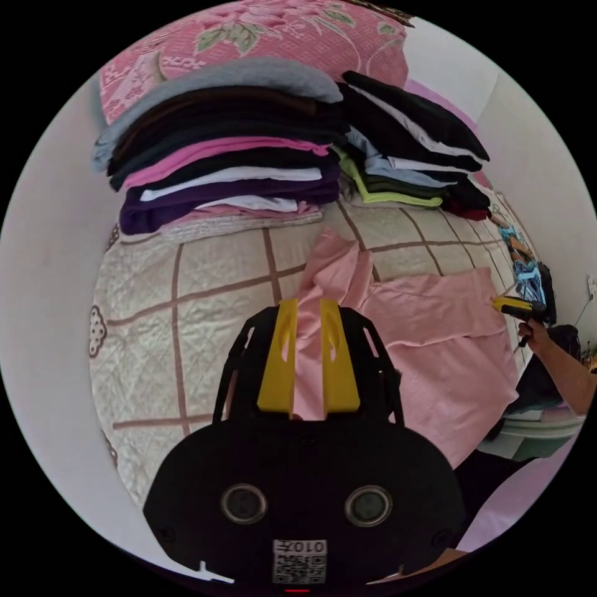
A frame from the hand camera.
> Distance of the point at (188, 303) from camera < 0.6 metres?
Yes.
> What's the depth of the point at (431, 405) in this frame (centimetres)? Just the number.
25.3
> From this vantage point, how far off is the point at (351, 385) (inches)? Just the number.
2.7
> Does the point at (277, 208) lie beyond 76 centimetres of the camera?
No.
